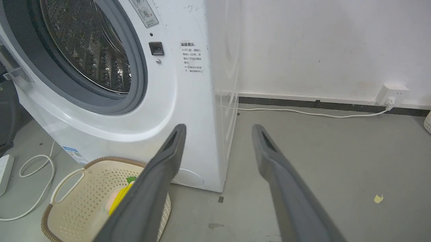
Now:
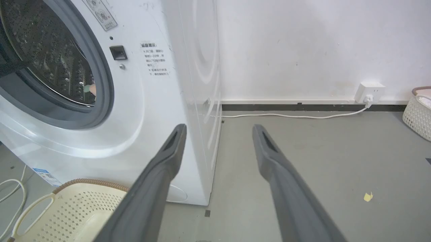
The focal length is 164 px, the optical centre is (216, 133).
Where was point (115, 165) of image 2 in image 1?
[142, 149]
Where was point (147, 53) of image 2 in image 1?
[186, 52]
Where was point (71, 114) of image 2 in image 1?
[104, 99]
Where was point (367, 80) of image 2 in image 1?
[390, 82]
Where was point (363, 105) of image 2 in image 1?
[384, 107]
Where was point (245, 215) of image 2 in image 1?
[256, 205]
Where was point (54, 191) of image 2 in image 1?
[84, 166]
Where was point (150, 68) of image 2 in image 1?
[186, 65]
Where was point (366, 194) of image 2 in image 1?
[377, 196]
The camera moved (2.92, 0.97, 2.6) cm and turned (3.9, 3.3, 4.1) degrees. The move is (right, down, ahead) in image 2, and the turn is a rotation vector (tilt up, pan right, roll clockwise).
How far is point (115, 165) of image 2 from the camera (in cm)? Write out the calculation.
Same point in image 1: (142, 149)
Lens distortion: small
Corrected for the turn = (142, 149) rotated by (-3.9, -3.3, -4.1) degrees = (131, 167)
Disparity in x = 131 - 115 = 16 px
Pixels from centre = 131 - 216 = -85 px
Depth = (focal length * move right - pixels from centre * move ahead) / disparity = (164 * 2.92 - (-85) * 2.6) / 16 = (478.88 - (-221)) / 16 = 699.88 / 16 = 43.7 cm
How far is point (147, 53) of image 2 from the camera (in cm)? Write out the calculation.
Same point in image 1: (186, 52)
Lens distortion: small
Corrected for the turn = (186, 52) rotated by (-3.9, -3.3, -4.1) degrees = (172, 67)
Disparity in x = 172 - 147 = 25 px
Pixels from centre = 172 - 216 = -44 px
Depth = (focal length * move right - pixels from centre * move ahead) / disparity = (164 * 2.92 - (-44) * 2.6) / 25 = (478.88 - (-114.4)) / 25 = 593.28 / 25 = 23.7 cm
